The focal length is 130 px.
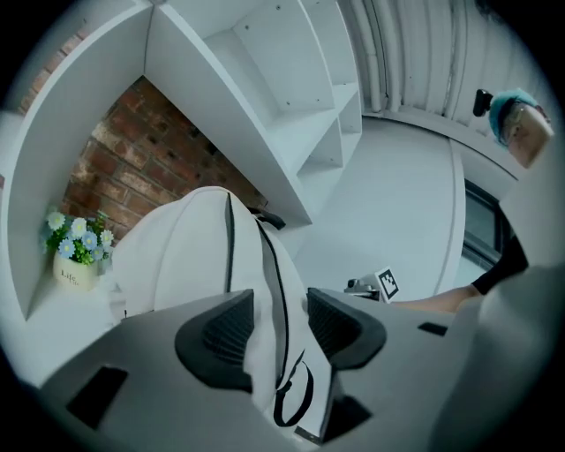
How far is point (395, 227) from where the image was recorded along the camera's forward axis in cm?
66.0

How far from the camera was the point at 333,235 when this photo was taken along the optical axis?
2.665 feet

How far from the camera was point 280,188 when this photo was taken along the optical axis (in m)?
0.40

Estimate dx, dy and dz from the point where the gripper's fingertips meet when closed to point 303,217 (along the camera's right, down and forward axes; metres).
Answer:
(0.082, -0.086, 0.444)

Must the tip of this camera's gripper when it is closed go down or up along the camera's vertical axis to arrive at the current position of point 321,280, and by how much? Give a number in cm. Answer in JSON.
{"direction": "down", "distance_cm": 27.4}

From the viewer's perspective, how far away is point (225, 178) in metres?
0.49

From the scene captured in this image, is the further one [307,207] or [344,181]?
[344,181]

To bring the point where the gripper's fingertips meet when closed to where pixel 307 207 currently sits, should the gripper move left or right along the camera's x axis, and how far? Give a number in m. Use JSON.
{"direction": "right", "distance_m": 0.083}

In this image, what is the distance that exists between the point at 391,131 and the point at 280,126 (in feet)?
4.14

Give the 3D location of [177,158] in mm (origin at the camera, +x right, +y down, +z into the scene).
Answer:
(-328, -210, 329)

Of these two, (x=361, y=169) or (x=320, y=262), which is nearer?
(x=320, y=262)

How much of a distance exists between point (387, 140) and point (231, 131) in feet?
4.40

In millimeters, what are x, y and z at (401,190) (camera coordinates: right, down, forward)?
(810, -238, 713)

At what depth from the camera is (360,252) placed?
70.7 centimetres

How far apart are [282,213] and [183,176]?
0.44 meters

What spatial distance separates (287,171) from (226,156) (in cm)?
23.6

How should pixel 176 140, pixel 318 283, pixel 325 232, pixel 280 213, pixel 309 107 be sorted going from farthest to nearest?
pixel 325 232
pixel 318 283
pixel 280 213
pixel 309 107
pixel 176 140

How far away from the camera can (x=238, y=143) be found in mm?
275

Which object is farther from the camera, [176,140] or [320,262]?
[320,262]

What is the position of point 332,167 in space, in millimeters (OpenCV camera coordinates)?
(248, -285, 601)

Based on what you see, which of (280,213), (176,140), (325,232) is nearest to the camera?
(176,140)

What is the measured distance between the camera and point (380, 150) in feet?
2.88

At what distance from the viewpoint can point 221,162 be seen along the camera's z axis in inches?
17.75

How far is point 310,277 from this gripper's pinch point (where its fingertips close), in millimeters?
737

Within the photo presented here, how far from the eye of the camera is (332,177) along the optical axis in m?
0.58

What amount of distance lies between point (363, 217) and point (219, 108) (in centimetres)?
87.6

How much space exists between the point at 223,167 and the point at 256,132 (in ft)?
1.04
